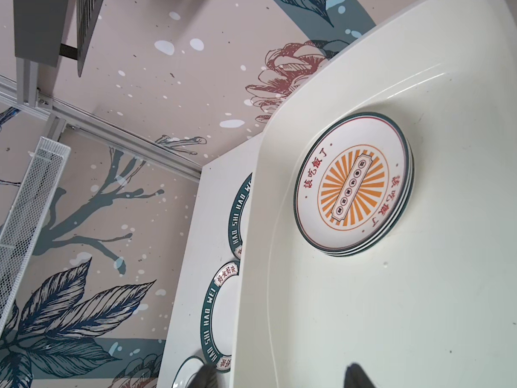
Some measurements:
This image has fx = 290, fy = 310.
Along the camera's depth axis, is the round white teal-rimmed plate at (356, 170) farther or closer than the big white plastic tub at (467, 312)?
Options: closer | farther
farther
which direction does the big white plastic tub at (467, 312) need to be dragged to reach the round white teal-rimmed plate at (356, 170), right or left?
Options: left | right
left
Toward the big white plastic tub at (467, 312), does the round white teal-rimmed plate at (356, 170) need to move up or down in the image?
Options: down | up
down
